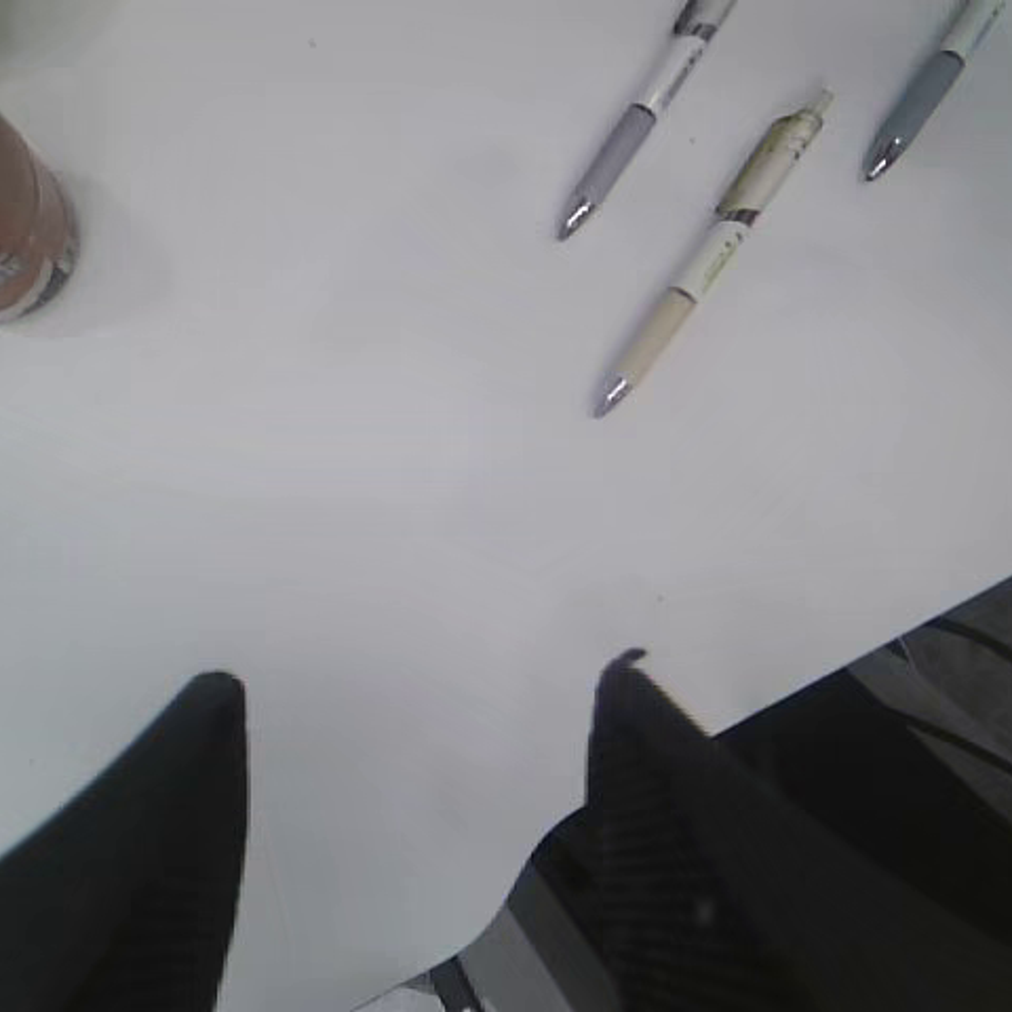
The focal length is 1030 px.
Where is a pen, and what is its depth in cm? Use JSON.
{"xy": [795, 131], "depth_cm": 38.4}
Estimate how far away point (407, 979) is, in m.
0.374
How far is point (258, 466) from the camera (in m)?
0.376
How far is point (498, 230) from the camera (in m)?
0.384
